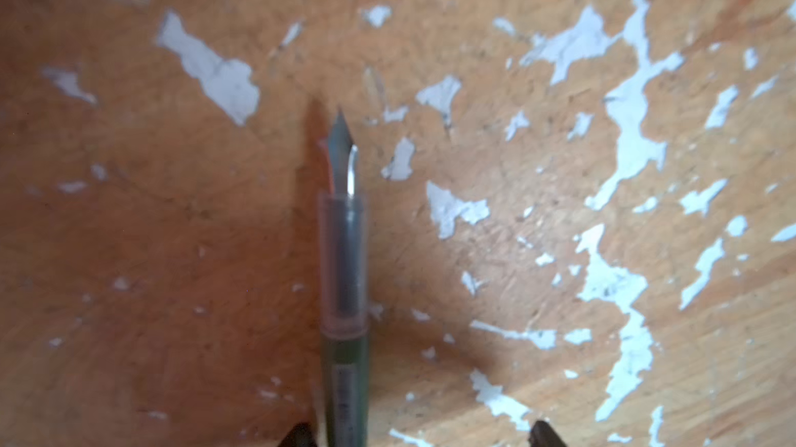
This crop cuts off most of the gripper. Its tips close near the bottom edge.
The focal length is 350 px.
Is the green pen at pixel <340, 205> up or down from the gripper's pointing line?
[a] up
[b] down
[a]
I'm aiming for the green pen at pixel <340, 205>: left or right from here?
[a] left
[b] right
[a]
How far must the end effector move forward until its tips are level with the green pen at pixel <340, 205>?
0.3 inches.
